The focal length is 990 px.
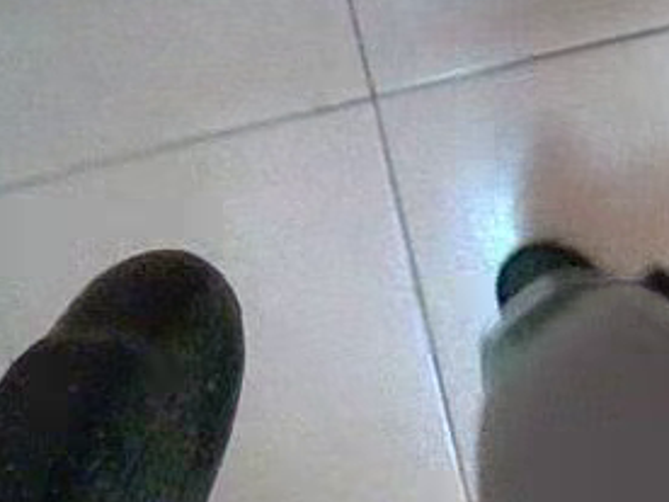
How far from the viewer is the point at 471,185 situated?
606 millimetres

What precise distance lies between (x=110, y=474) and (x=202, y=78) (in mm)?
576

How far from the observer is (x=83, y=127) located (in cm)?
65.2

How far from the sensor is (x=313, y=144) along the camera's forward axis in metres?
0.622

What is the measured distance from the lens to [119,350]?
0.081 metres

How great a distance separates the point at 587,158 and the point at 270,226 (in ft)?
0.674

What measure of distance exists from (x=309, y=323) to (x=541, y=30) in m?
0.236

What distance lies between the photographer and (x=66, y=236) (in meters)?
0.665

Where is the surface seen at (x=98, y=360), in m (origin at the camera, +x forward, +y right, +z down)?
(0.079, -0.018, 0.008)

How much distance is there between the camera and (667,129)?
1.887ft

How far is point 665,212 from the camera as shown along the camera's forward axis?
582 millimetres

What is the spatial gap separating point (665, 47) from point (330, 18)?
205mm

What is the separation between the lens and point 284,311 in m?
0.640

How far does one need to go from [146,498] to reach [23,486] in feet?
0.042

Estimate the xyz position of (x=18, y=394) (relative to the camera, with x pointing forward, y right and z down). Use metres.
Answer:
(0.076, -0.023, 0.011)

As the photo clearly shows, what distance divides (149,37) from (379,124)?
15.6 centimetres

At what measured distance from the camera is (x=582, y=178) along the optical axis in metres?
0.591

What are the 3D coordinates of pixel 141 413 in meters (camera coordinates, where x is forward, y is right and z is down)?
(0.078, -0.015, 0.012)
